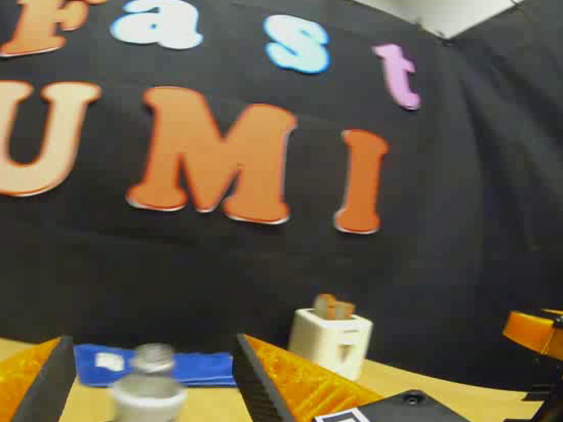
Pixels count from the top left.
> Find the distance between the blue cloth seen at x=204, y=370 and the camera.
56.2 centimetres.
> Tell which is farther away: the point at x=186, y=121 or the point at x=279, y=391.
The point at x=186, y=121.
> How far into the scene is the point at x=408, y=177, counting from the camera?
97.5 centimetres.
